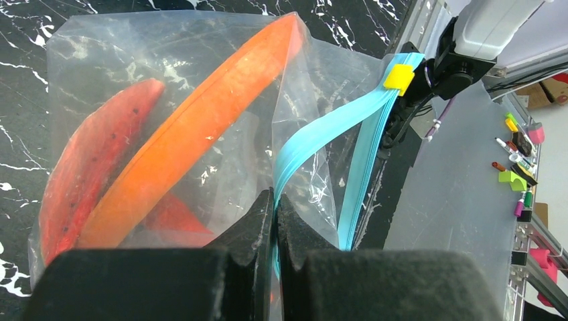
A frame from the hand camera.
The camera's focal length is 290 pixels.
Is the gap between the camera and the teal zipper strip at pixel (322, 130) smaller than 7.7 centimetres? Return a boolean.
False

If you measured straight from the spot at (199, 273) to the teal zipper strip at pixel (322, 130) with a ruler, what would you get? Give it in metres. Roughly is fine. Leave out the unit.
0.11

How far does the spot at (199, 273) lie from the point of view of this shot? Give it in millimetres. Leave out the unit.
33

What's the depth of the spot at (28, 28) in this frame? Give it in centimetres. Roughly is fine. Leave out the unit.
25

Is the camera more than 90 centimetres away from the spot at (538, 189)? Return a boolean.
True

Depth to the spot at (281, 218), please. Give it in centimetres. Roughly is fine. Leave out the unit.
11

